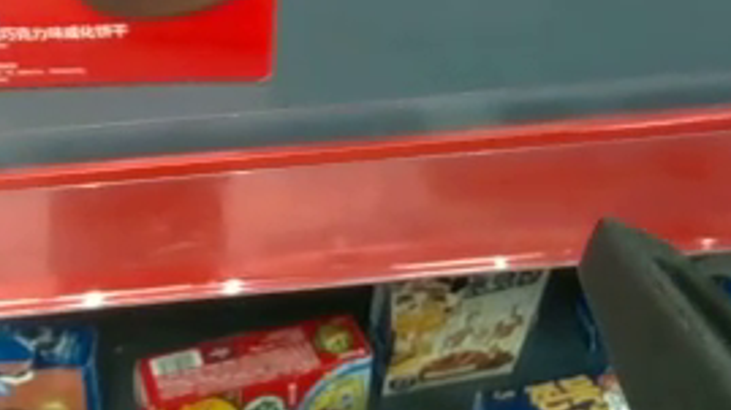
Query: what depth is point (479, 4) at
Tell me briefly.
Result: I'd say 28.6 cm.
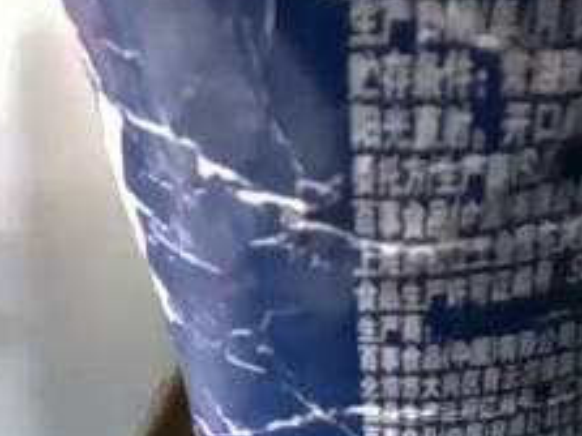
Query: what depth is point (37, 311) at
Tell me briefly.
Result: I'd say 30.2 cm.
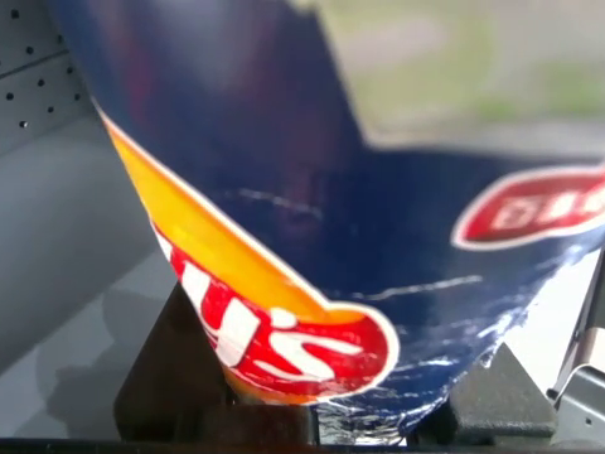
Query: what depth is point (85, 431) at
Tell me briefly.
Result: I'd say 19.2 cm.
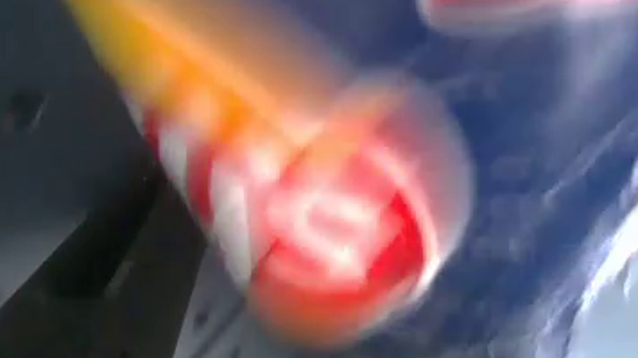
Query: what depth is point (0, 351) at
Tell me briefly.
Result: I'd say 7.8 cm.
